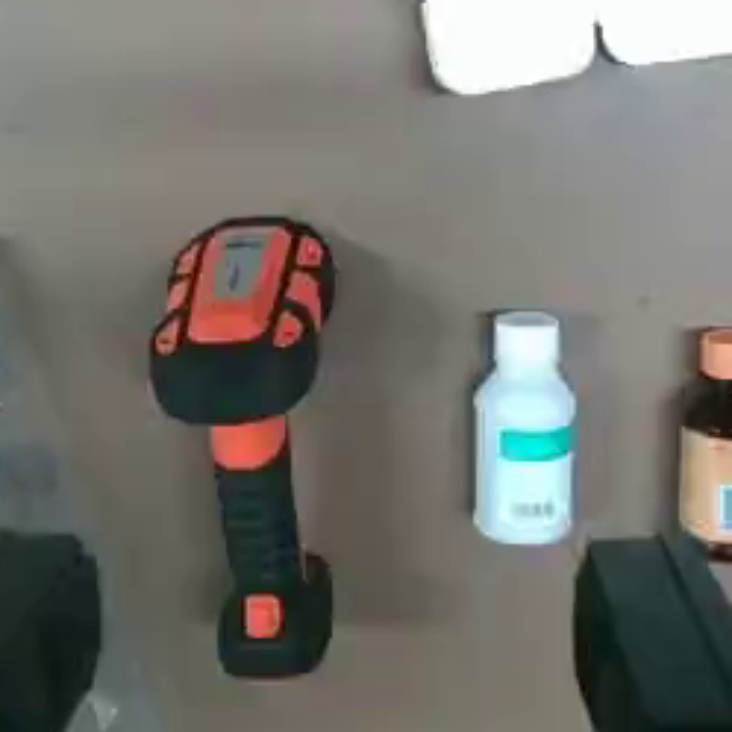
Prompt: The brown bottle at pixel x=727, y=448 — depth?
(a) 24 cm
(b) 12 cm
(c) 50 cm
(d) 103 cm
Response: (c)

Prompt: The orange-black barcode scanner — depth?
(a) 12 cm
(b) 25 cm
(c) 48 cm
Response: (c)

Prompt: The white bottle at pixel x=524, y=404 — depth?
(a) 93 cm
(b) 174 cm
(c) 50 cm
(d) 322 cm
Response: (c)

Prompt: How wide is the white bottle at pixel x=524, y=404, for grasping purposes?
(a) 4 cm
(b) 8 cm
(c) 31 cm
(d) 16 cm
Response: (a)

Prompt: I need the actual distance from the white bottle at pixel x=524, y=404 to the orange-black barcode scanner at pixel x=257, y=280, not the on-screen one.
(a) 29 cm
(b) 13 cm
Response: (b)

